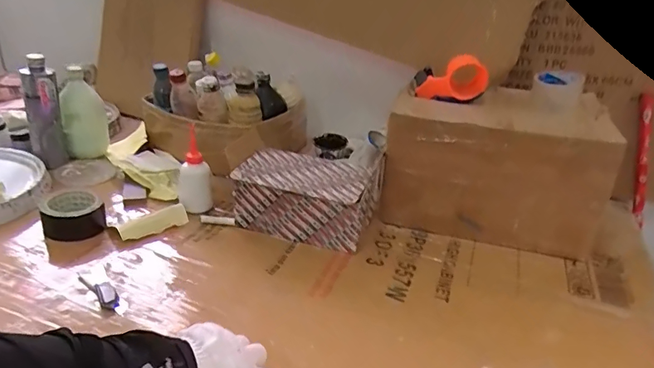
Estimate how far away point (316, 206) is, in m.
0.792
